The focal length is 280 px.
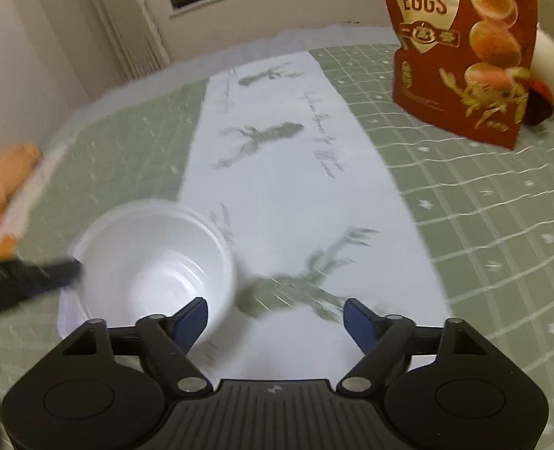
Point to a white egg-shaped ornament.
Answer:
(548, 66)

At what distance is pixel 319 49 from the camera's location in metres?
0.709

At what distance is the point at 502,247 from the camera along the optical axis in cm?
23.6

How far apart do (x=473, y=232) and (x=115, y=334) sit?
330 millimetres

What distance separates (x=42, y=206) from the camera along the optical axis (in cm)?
54.3

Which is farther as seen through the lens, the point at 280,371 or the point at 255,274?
the point at 255,274

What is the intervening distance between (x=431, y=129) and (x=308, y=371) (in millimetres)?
404

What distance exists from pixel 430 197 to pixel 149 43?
6.963 ft

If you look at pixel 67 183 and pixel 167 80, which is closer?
pixel 67 183

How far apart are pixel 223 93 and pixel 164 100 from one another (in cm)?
23.0

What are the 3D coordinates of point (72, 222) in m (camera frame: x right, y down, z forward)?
(-0.414, -0.011, 0.455)

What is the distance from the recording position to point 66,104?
1.218m

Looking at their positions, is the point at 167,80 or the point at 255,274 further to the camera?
the point at 167,80

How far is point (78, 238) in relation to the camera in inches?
16.38

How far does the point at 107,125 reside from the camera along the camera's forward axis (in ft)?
2.413

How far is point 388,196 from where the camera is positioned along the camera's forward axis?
318 mm

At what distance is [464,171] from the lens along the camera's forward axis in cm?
31.8

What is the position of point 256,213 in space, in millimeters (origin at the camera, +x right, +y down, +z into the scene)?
(-26, -15, 350)
